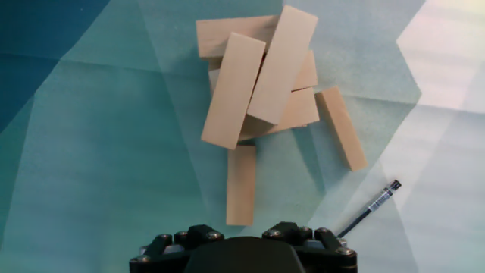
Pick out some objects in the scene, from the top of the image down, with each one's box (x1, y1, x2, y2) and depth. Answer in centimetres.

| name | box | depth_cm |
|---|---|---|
| wooden block | [247, 5, 318, 124] | 24.1 |
| wooden block | [196, 15, 279, 59] | 25.5 |
| wooden block | [202, 33, 265, 149] | 24.2 |
| wooden block | [208, 50, 318, 95] | 25.8 |
| wooden block | [315, 86, 368, 171] | 31.1 |
| wooden block | [239, 87, 320, 140] | 26.3 |
| wooden block | [227, 146, 256, 225] | 32.5 |
| black pen | [337, 180, 402, 238] | 34.8 |

